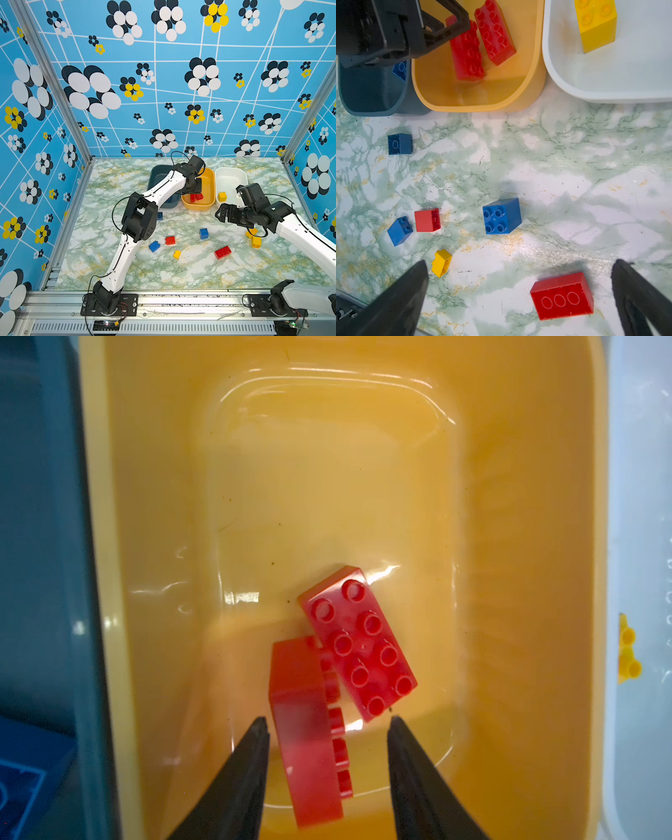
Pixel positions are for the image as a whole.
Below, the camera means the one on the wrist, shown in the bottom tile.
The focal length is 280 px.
Query: What's farther from the viewpoint: the point at (162, 578) or the point at (587, 667)?
Result: the point at (587, 667)
Query: Of the point at (464, 748) and the point at (539, 387), which has the smaller depth?
Result: the point at (539, 387)
Query: What's the camera depth reading for the red lego near (303, 729) in cm?
Result: around 9.3 centimeters
